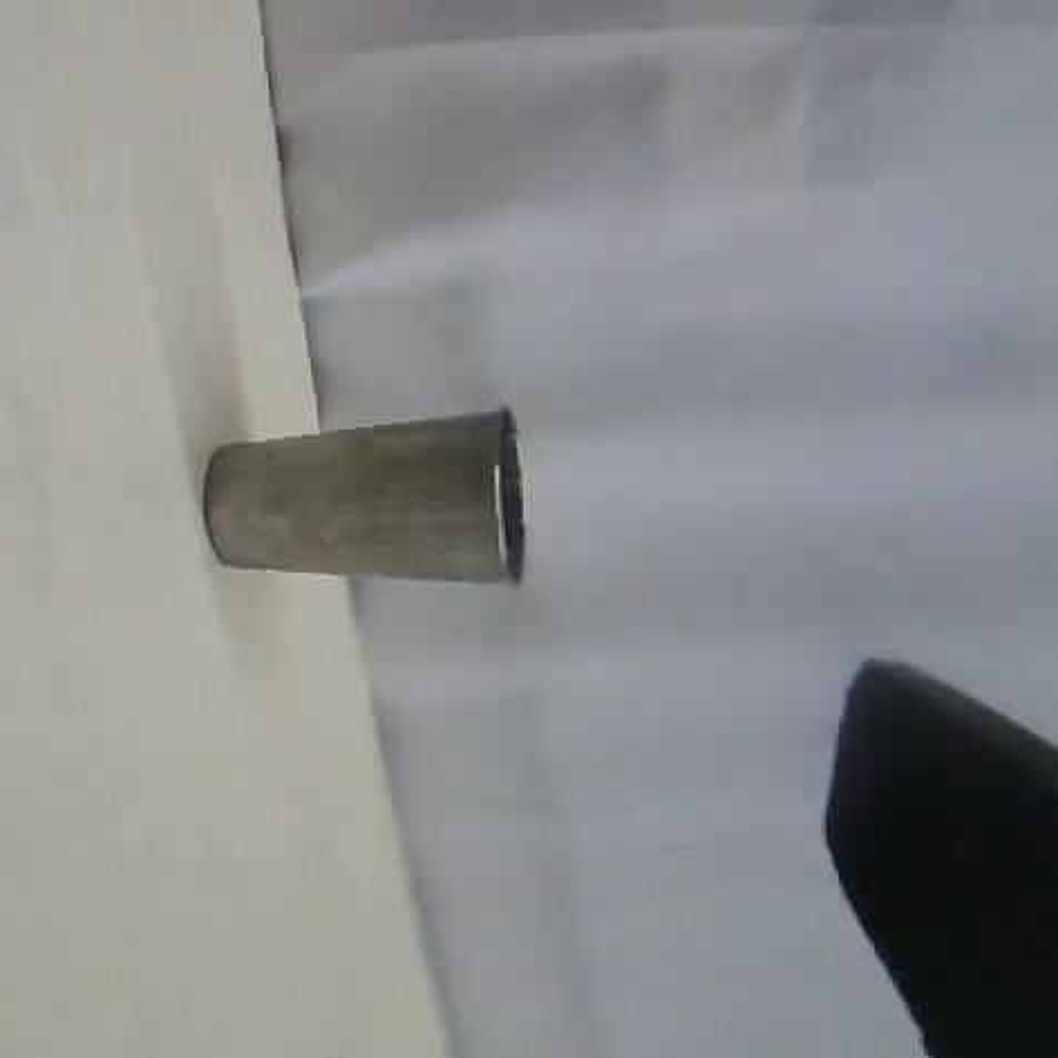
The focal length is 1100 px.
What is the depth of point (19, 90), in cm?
39.3
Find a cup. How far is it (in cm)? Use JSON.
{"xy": [367, 499], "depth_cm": 50.6}
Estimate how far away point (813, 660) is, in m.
0.713
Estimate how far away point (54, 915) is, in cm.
37.7
